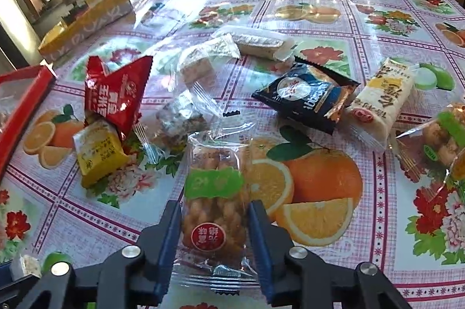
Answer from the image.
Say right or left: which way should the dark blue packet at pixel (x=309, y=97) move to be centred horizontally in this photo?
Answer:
left
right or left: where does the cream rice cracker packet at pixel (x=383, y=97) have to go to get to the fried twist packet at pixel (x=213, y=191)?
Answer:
left
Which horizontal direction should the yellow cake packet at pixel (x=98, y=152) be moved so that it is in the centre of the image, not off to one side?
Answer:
right
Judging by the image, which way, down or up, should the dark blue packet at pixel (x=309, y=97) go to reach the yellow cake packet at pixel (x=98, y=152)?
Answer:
down
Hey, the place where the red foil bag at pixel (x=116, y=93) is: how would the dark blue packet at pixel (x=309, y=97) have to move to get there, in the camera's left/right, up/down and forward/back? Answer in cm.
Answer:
14.4 to the left, 1.0 up and 3.1 forward
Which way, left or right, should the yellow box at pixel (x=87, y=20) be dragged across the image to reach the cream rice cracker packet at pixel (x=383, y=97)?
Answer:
right
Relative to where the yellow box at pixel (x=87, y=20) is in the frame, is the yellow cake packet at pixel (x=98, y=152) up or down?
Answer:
down
